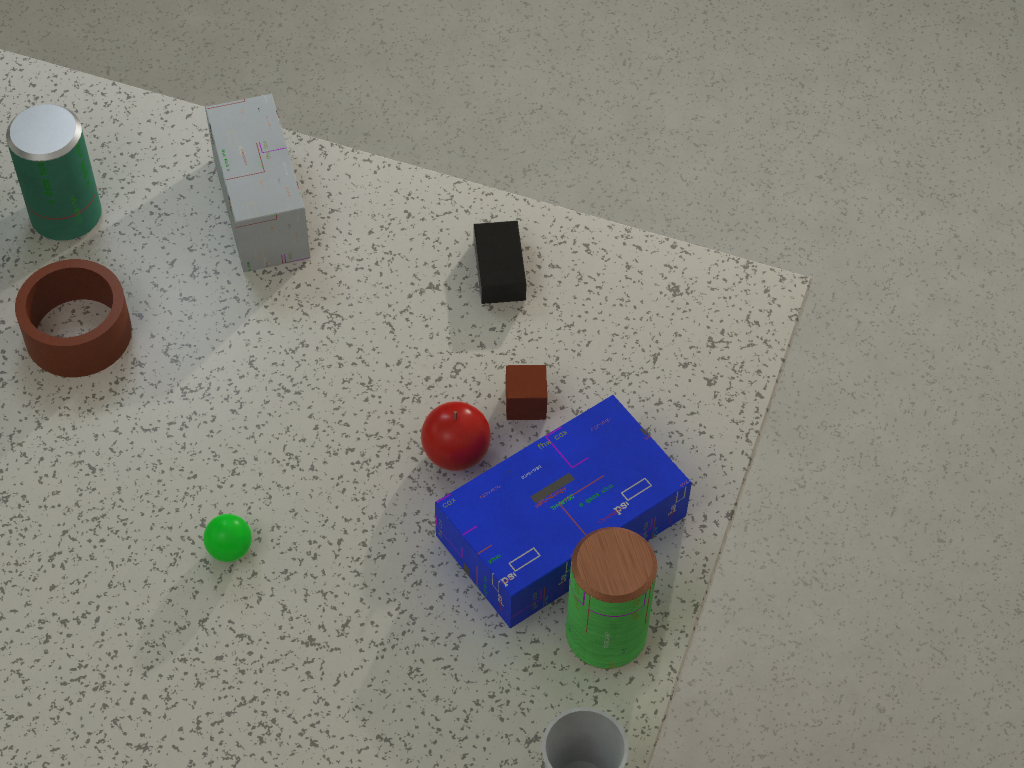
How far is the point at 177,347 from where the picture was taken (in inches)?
69.97

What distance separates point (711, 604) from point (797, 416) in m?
0.309

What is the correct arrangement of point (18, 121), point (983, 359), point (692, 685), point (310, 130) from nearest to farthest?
point (18, 121)
point (692, 685)
point (983, 359)
point (310, 130)

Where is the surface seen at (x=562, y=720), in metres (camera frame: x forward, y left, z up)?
(1.505, -0.038, -0.254)

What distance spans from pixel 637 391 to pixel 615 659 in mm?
273

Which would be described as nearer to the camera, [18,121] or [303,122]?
[18,121]

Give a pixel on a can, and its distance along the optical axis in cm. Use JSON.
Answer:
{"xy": [610, 597], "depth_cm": 150.8}

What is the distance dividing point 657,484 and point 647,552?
12.1 centimetres

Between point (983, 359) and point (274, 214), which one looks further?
point (983, 359)

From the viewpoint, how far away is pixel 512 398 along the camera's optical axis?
1.711 m

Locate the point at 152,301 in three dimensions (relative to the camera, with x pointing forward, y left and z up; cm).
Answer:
(180.5, 32.6, 7.5)

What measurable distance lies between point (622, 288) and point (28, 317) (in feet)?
1.742

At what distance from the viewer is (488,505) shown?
1.626 metres

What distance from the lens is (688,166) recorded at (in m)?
2.881

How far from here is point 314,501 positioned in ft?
5.547

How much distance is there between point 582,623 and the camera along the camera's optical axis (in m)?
1.556

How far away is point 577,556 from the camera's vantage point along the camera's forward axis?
1.526 meters

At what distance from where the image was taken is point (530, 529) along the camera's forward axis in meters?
1.614
